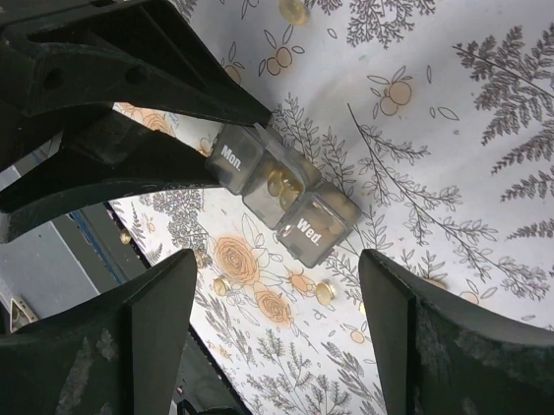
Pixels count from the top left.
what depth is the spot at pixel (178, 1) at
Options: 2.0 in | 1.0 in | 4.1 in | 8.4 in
8.4 in
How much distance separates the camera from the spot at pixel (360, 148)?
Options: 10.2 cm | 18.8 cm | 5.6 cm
18.8 cm
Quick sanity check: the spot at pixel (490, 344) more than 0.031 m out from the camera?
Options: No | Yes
Yes
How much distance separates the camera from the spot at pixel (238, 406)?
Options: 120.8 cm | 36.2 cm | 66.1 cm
36.2 cm
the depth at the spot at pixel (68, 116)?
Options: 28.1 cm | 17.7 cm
17.7 cm
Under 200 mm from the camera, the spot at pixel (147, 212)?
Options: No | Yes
No
